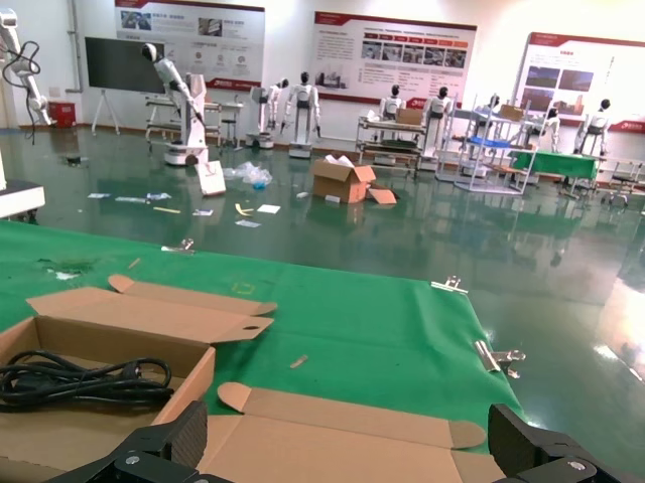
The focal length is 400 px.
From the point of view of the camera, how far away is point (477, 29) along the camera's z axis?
456.0 centimetres

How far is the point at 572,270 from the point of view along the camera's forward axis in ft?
6.941

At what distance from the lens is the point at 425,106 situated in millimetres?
4600

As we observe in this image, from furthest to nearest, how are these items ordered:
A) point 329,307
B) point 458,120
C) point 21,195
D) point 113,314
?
point 458,120 → point 21,195 → point 329,307 → point 113,314

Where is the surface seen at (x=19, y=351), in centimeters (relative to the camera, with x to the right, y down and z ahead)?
(-37.3, 13.2, 47.7)

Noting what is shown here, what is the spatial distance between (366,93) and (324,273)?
458.6 cm

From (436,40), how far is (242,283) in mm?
4862

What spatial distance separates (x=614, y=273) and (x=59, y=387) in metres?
2.536

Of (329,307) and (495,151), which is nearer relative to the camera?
(329,307)

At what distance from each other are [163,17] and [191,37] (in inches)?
16.24

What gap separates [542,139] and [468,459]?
4.992 m

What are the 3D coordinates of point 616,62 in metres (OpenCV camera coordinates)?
(3.243, -2.019, 4.341)

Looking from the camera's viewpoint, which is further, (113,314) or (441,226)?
(441,226)

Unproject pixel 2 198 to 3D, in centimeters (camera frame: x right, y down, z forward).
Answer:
(-211.0, -29.8, 255.6)

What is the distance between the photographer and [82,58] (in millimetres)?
4981

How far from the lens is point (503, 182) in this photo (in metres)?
4.373

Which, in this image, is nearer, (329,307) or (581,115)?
(329,307)

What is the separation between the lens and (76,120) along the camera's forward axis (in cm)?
518.2

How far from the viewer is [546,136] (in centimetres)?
455.1

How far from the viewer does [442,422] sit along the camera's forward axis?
46.2cm

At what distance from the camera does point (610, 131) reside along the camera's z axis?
4.514 meters

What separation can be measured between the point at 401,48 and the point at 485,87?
1102 mm

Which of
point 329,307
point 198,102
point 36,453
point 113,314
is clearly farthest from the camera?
point 198,102
